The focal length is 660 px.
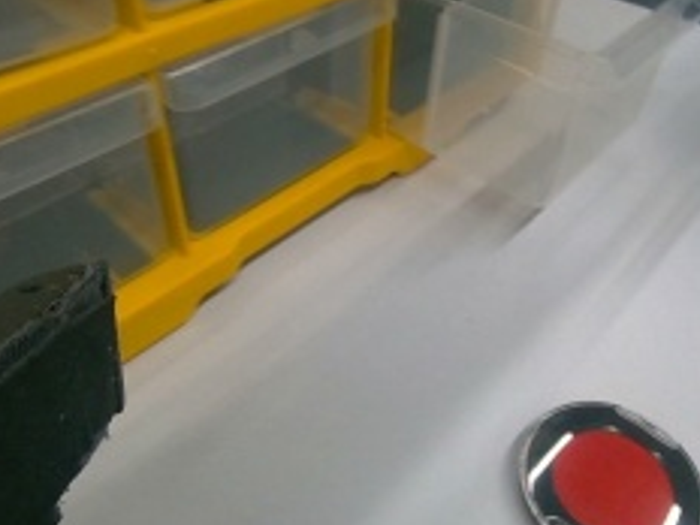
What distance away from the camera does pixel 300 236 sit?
1.053 feet

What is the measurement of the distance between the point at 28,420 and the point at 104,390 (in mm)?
15

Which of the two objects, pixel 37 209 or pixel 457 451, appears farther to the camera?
pixel 457 451

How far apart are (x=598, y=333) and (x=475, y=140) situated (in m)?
0.103

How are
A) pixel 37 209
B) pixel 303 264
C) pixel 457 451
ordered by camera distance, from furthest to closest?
pixel 303 264 > pixel 457 451 > pixel 37 209

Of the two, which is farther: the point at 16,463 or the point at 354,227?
the point at 354,227

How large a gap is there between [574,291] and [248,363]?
0.150 metres

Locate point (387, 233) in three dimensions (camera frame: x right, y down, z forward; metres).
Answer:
(0.019, -0.014, 0.324)

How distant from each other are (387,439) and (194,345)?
88 mm

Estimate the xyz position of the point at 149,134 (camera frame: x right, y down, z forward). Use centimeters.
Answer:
(-7.0, -4.5, 23.3)

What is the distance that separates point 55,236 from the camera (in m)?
0.230

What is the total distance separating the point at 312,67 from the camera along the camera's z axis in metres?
0.279

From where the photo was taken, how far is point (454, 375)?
264mm

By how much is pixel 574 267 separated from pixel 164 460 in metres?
0.200

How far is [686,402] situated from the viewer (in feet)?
0.838

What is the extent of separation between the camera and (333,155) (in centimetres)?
32.1

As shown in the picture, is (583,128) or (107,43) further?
(583,128)

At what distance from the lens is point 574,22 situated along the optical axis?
1.157ft

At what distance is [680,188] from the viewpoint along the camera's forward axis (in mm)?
355

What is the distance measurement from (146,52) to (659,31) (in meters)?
0.205

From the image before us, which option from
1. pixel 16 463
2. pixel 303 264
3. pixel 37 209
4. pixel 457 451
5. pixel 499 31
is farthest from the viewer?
pixel 303 264

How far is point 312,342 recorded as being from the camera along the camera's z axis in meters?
0.276

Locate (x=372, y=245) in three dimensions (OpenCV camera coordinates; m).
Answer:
(0.011, -0.008, 0.317)
